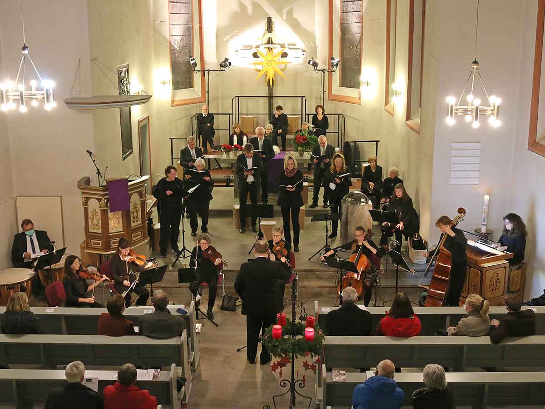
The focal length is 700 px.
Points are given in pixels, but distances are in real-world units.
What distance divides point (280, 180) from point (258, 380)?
13.5ft

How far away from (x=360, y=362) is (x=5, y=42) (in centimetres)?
718

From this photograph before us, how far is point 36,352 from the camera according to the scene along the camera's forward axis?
7.35 meters

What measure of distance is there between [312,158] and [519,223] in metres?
4.51

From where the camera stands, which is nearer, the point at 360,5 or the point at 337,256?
the point at 337,256

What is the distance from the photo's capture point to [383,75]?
15078 millimetres

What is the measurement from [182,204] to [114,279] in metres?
2.22

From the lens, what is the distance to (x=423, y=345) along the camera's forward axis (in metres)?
7.10

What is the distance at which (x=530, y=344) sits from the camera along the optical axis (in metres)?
7.20

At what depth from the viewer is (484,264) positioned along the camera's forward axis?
965cm

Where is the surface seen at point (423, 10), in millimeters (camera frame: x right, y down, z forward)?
(2711, -3488, 12555)

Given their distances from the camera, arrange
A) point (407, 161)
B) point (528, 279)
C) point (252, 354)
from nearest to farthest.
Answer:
1. point (252, 354)
2. point (528, 279)
3. point (407, 161)

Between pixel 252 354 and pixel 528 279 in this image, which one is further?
pixel 528 279

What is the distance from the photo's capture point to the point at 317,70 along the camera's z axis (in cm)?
1764

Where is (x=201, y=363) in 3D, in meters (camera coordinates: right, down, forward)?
(-0.86, 1.92, 8.43)

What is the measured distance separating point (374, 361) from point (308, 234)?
18.4 ft

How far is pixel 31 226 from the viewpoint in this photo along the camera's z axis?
10.5 meters

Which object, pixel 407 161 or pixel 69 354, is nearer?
pixel 69 354

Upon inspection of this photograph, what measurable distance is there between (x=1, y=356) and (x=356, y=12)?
12.0 meters

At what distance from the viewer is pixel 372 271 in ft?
31.8

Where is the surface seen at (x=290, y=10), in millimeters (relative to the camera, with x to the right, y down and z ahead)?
(464, -5010, 18031)

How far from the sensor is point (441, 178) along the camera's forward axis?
1113 cm

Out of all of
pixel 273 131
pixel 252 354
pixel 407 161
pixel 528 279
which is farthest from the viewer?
pixel 273 131
